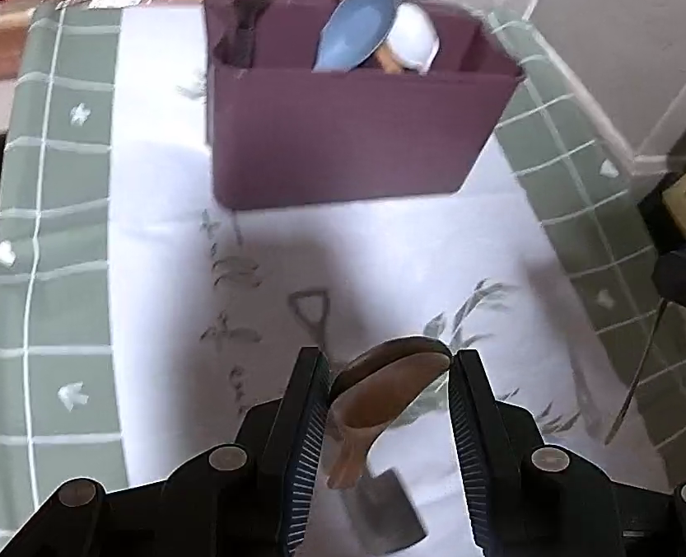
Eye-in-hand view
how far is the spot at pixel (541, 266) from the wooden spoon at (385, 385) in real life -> ~9.8 in
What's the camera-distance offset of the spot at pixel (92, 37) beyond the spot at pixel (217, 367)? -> ~2.1 in
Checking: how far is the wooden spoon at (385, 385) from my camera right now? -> ~5.0 in
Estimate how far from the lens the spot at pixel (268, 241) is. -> ~12.0 in
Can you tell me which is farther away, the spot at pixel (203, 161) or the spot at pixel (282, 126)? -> the spot at pixel (203, 161)
